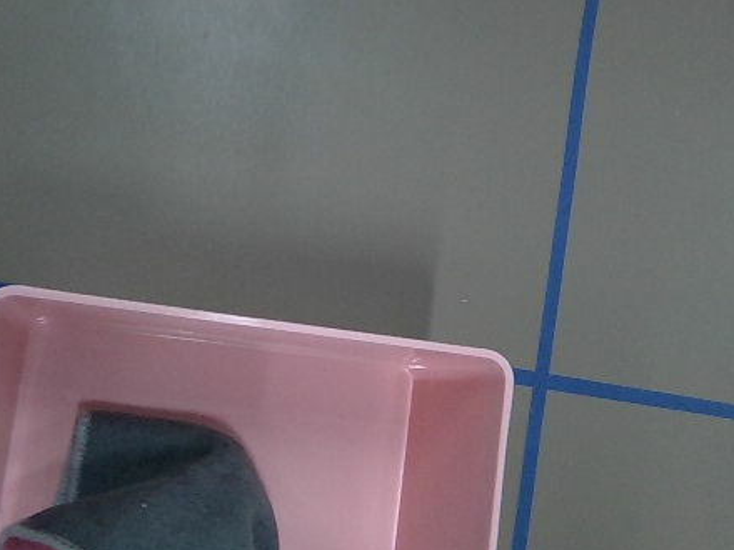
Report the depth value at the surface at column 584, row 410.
Roughly 0.513 metres.

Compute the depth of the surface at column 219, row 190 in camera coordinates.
Depth: 0.446 metres.

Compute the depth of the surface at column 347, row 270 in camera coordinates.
That's 0.468 metres.

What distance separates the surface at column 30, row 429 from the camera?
The depth is 0.402 metres.

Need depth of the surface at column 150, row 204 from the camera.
Depth: 0.433 metres.

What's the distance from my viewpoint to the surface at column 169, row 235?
About 0.435 metres from the camera.

